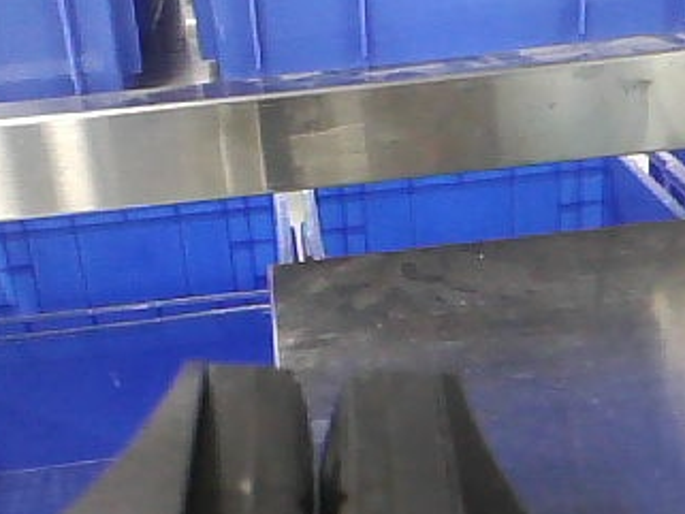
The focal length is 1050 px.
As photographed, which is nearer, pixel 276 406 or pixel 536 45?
pixel 276 406

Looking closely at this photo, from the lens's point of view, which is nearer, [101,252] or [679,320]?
[679,320]

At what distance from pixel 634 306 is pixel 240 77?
0.889ft

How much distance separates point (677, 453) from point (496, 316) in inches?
5.26

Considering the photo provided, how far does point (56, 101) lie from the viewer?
2.036 feet

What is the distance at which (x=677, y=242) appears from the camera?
0.612 meters

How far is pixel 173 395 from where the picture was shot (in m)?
0.107

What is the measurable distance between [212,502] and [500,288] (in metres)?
0.496

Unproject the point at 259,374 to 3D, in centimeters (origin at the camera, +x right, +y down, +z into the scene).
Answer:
(-0.9, 1.3, 11.5)

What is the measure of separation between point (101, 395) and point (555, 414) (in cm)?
79.0

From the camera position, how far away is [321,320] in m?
0.565

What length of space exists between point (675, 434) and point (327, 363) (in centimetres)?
16.4

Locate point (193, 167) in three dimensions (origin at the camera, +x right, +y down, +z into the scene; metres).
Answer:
(-0.087, -0.052, 0.608)

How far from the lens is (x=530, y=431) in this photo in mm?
464

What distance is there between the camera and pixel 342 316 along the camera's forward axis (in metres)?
0.568

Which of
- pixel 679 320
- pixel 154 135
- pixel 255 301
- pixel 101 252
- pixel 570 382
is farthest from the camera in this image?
pixel 101 252

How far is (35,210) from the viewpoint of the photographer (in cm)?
61.0

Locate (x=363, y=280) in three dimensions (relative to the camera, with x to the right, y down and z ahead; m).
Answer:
(0.012, 0.013, 0.602)

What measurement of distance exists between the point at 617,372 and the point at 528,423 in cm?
6.0

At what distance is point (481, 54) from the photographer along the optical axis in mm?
652

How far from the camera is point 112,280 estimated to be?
149.3 cm

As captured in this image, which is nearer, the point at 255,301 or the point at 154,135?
the point at 154,135

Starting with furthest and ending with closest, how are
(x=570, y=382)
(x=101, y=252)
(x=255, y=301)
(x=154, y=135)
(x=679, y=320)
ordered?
(x=101, y=252)
(x=255, y=301)
(x=154, y=135)
(x=679, y=320)
(x=570, y=382)
